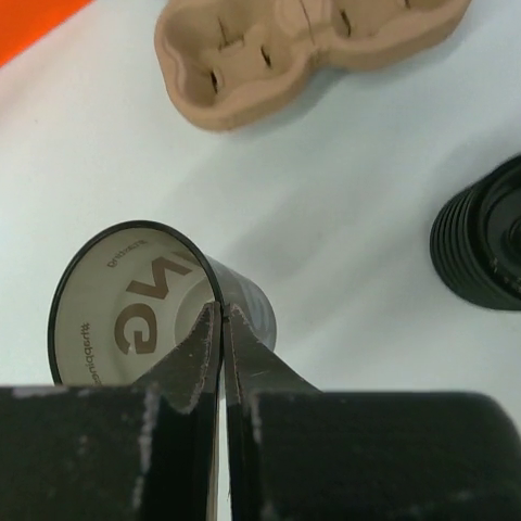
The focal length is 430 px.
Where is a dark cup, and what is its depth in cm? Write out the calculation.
Pixel: (499, 236)
Endpoints: (499, 166), (499, 309)
Apparent size = 309 - 166 = 143 px
Actual size ≈ 8.7 cm
Depth = focal length · actual size / apparent size = 430 · 8.7 / 143 = 26.2 cm
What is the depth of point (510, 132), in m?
0.306
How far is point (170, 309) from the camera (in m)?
0.232
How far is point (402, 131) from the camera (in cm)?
32.3
